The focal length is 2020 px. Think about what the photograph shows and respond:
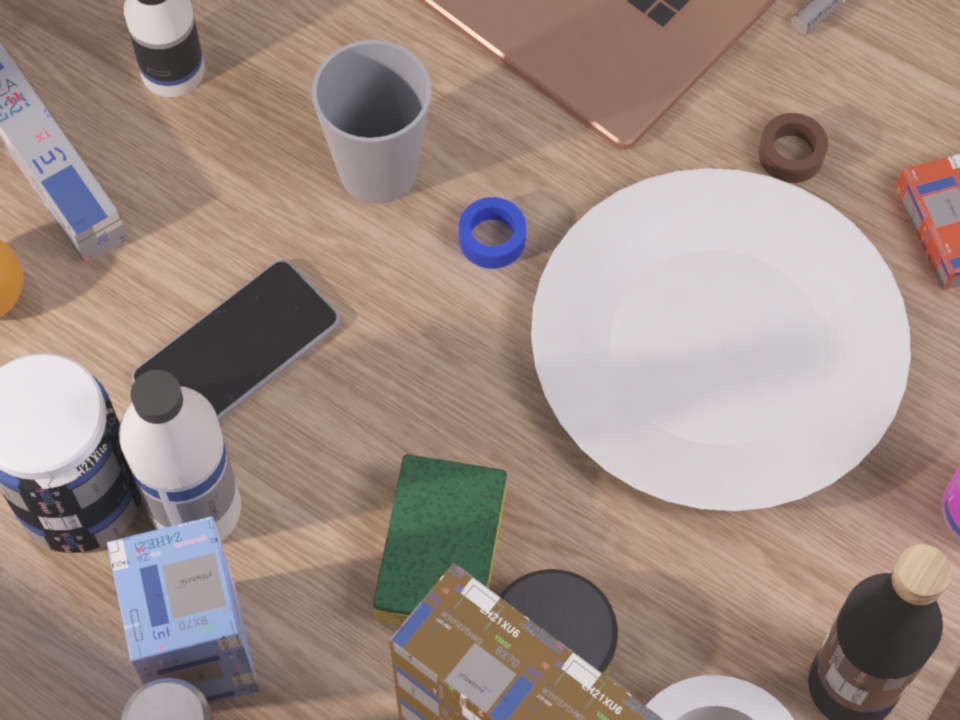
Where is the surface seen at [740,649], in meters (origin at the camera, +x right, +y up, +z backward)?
(0.173, -0.193, -1.345)

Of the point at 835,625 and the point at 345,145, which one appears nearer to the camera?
the point at 835,625

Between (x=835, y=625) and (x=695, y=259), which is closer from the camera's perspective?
(x=835, y=625)

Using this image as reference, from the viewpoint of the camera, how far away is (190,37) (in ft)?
4.837

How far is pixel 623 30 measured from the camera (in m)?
1.535

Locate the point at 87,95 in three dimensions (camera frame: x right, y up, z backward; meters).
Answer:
(-0.296, 0.199, -1.524)

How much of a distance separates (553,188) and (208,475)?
37.0cm

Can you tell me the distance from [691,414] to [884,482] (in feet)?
0.461

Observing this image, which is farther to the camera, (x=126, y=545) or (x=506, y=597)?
(x=506, y=597)

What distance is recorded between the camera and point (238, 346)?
1.427 metres

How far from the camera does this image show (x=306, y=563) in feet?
4.491

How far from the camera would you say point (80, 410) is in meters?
1.256

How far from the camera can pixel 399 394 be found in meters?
1.421

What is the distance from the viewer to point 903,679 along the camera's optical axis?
48.13 inches

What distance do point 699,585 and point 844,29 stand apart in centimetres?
46.6

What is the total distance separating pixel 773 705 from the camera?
50.38 inches

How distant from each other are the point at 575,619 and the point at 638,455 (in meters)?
0.133

